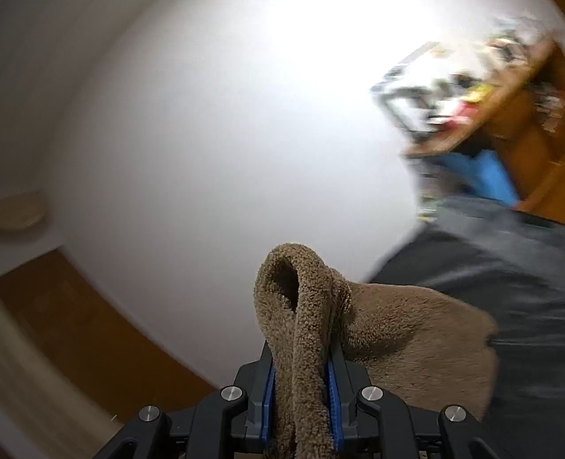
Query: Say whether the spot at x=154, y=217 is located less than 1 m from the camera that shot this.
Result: no
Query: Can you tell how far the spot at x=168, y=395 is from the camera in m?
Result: 1.56
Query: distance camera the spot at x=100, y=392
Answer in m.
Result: 1.20
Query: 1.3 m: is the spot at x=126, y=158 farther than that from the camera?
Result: yes
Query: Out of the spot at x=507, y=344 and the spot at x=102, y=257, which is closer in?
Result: spot at x=507, y=344
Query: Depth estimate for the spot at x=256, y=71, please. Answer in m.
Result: 1.54
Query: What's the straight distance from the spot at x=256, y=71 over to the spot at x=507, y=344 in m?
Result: 1.79
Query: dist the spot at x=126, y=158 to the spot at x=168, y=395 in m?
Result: 1.71
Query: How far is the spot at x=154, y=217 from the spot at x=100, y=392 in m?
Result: 1.21
